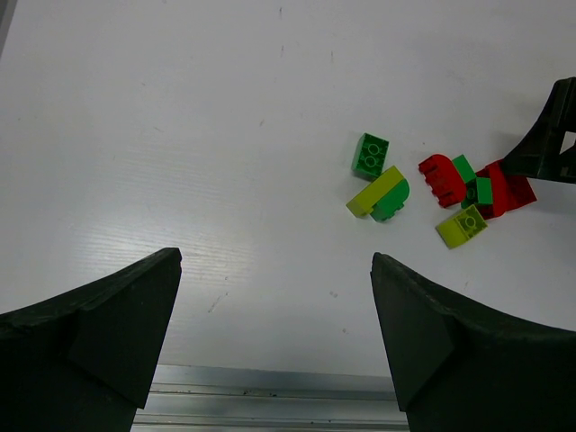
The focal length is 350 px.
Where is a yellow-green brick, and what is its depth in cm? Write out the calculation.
Position in the image: (461, 225)
Edges: (443, 239), (480, 215)
Size in the image = √((480 − 443)² + (239 − 215)²) = 44 px
Physical size ≈ 5.3 cm
Distance = focal length × physical size / size in the image = 350 × 5.3 / 44 = 42.2 cm
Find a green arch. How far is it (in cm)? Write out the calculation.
Position in the image: (394, 203)
Edges: (375, 220), (409, 185)
Size in the image = √((409 − 375)² + (220 − 185)²) = 49 px
Physical size ≈ 5.4 cm
Distance = focal length × physical size / size in the image = 350 × 5.4 / 49 = 38.6 cm
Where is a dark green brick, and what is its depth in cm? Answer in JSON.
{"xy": [370, 154], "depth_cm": 40.8}
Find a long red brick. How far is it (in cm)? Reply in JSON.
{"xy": [510, 191], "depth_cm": 42.5}
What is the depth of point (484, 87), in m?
0.477
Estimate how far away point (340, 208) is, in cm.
40.9
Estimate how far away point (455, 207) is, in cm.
43.3
